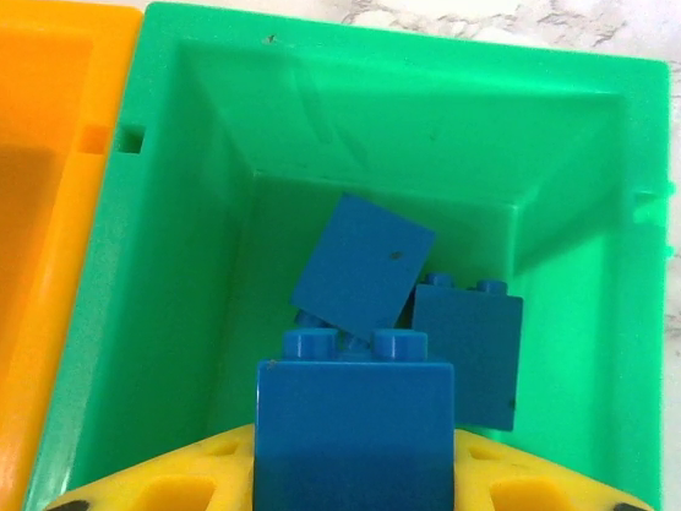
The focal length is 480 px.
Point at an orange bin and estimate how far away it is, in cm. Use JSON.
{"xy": [44, 64], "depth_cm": 12.5}
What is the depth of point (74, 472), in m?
0.093
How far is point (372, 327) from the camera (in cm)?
14.0
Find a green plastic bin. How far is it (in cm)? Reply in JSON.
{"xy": [528, 155], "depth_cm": 13.5}
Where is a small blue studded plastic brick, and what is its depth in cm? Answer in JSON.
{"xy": [359, 277], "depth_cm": 14.3}
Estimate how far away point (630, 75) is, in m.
0.105
